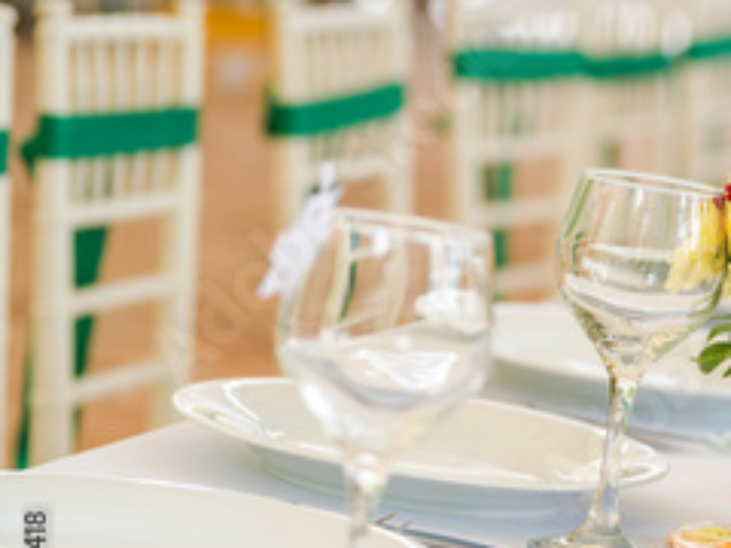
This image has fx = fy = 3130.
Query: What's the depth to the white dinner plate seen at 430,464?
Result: 1.79 m.
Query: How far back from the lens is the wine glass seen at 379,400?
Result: 1.42 m.
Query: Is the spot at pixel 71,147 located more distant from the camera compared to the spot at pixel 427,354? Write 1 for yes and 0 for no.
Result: 1
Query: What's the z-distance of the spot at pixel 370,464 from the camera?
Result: 1.44 m.
